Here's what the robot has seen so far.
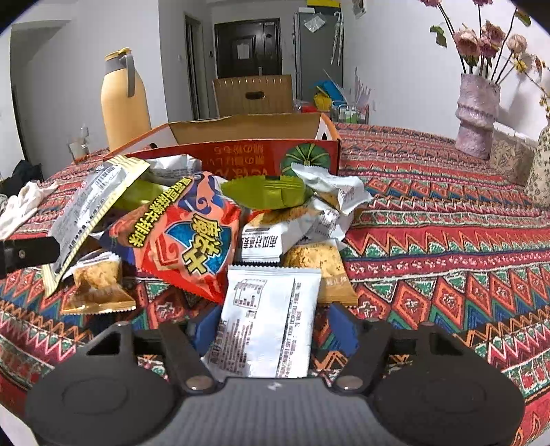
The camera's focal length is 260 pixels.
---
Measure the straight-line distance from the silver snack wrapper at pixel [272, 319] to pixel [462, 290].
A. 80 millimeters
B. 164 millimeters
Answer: B.
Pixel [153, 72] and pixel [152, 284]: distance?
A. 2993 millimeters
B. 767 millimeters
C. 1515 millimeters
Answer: A.
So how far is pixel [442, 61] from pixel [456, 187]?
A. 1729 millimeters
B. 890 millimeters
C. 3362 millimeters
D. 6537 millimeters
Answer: B.
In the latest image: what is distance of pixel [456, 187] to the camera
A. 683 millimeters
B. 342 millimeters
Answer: B.
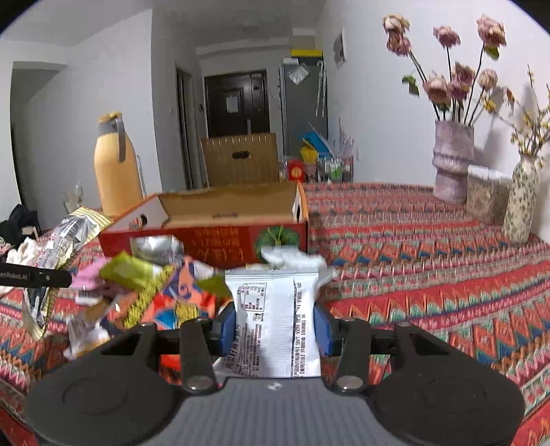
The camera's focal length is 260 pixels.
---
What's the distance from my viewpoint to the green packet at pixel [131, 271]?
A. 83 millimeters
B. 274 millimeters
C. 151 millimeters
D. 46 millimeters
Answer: B.
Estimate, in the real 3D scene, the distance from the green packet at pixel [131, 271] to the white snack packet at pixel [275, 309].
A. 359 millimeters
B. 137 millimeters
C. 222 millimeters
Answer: C.
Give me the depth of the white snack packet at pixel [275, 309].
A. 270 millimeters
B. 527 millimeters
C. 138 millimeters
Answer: C.
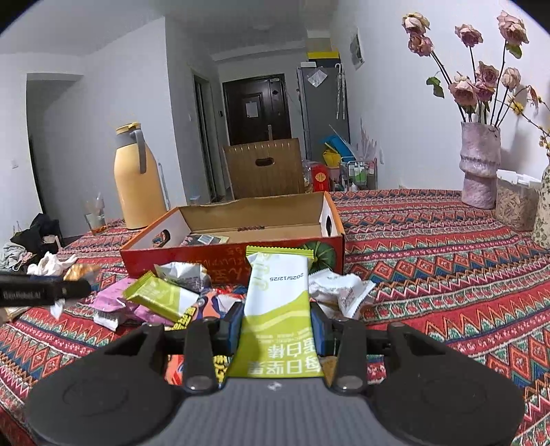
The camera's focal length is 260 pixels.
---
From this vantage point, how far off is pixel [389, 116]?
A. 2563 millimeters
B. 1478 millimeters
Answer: B.
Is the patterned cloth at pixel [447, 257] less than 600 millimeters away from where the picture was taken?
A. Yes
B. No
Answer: A.
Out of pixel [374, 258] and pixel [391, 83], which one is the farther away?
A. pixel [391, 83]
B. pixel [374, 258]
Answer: A.
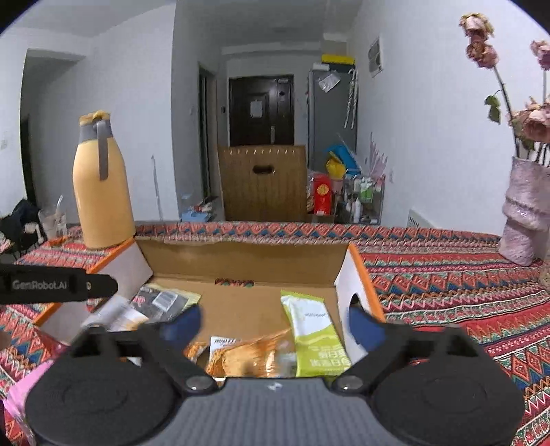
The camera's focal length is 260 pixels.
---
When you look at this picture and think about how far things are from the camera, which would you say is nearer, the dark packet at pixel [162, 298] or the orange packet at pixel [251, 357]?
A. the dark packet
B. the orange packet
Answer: B.
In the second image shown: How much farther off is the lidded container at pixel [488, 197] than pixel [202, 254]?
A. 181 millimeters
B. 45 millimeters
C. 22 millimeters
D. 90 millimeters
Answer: D.
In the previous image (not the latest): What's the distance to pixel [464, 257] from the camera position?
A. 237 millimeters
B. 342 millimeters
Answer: B.
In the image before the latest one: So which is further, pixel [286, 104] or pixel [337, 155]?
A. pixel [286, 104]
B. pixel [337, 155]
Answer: A.
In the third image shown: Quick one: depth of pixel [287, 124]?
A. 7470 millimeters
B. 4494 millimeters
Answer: B.
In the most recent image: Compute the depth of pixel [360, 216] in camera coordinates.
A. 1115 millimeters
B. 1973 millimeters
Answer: B.
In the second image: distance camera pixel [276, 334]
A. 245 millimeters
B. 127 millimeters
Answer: B.
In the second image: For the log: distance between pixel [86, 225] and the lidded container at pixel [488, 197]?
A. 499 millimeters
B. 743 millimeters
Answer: B.
